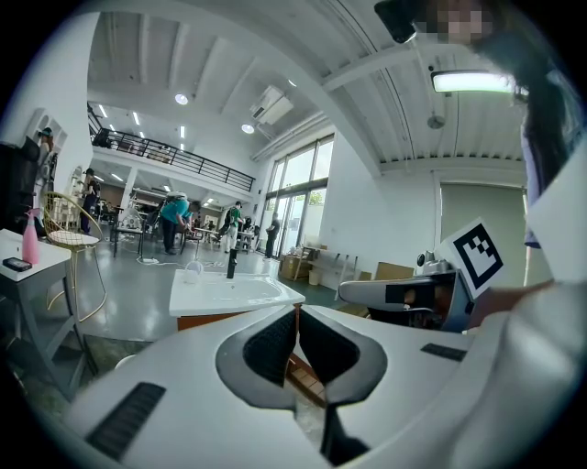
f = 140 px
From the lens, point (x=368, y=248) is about 2.43 meters away.
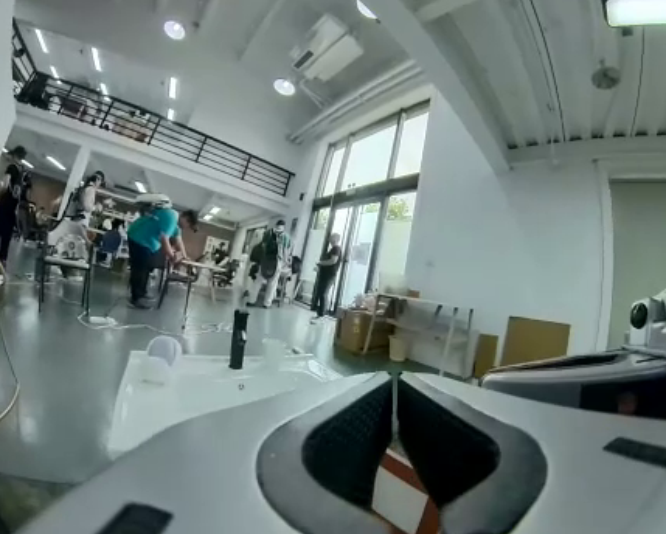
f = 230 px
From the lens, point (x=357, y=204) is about 4.59 meters away.
